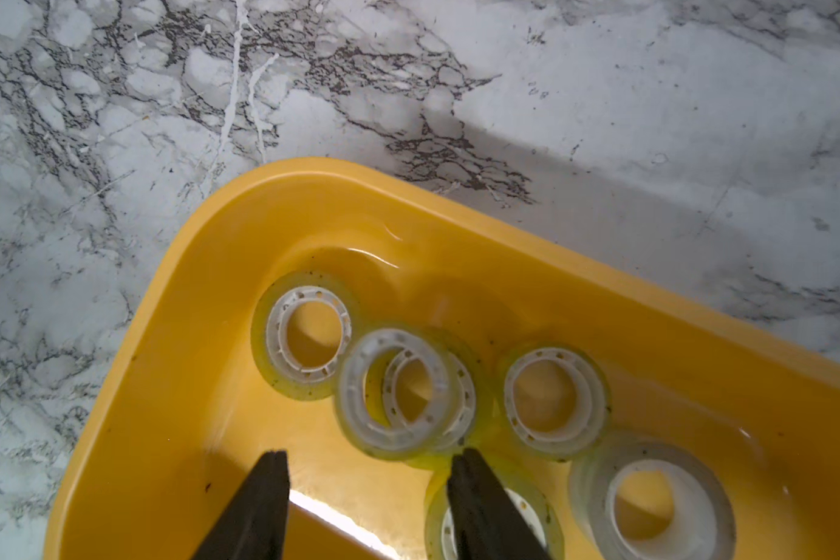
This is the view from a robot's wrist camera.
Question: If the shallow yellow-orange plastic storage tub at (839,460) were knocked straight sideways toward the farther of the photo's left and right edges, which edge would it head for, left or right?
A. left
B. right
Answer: A

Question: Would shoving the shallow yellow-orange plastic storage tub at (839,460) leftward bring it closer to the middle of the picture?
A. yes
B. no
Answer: A

